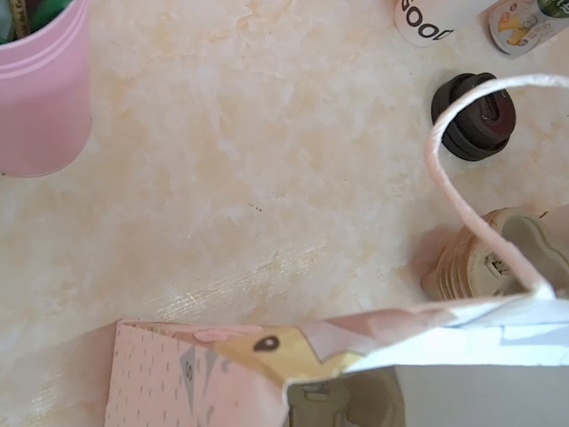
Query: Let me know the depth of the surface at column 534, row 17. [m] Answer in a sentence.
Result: The z-distance from the camera to the surface at column 534, row 17 is 0.520 metres.
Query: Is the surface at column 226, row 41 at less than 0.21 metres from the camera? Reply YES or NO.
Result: NO.
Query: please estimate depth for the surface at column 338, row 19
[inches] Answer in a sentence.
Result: From the lens, the surface at column 338, row 19 is about 18.5 inches away.
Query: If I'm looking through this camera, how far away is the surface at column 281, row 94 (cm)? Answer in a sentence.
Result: Relative to the camera, the surface at column 281, row 94 sits at a depth of 41.5 centimetres.
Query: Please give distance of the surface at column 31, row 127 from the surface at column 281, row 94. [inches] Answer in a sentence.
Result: The distance of the surface at column 31, row 127 from the surface at column 281, row 94 is about 9.8 inches.
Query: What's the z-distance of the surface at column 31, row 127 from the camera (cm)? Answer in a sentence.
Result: The surface at column 31, row 127 sits 22.6 centimetres from the camera.
